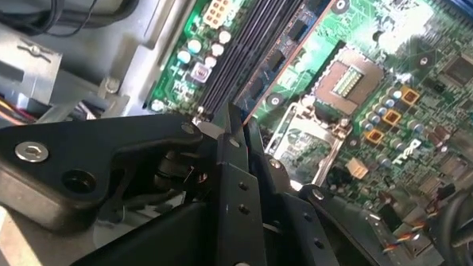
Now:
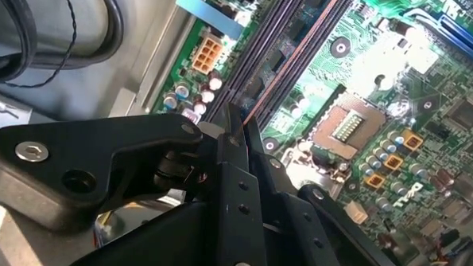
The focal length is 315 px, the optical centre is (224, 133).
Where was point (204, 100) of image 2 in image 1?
[214, 54]
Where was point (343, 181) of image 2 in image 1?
[344, 136]
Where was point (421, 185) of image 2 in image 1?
[419, 142]
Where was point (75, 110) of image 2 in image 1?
[96, 68]
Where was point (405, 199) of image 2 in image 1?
[404, 156]
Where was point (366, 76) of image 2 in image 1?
[364, 32]
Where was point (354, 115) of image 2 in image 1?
[354, 70]
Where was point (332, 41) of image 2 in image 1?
out of view
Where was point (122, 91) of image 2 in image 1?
[138, 48]
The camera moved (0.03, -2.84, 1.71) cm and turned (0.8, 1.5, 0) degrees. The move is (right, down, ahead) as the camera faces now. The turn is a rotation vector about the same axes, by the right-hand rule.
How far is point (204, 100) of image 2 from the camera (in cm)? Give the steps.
Match in image 1: (214, 54)
Lens distortion: small
With the camera's turn undone = (214, 54) rotated by (-0.8, -1.5, 0) degrees = (206, 59)
Shift in y = 59 − 100 = -41 px
Pixels from centre = 59 − 133 = -74 px
Depth = (focal length × move down − pixels from centre × move ahead) ÷ shift = (315 × (-2.84) − (-74) × 1.71) ÷ (-41) = (-894.6 − (-126.54)) ÷ (-41) = -768.06 ÷ (-41) = 18.7 cm
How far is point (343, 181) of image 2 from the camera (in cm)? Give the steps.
Match in image 1: (344, 136)
Lens distortion: small
With the camera's turn undone = (344, 136) rotated by (-0.8, -1.5, 0) degrees = (335, 140)
Shift in y = 140 − 181 = -41 px
Pixels from centre = 140 − 133 = 7 px
Depth = (focal length × move down − pixels from centre × move ahead) ÷ shift = (315 × (-2.84) − 7 × 1.71) ÷ (-41) = (-894.6 − 11.97) ÷ (-41) = -906.57 ÷ (-41) = 22.1 cm
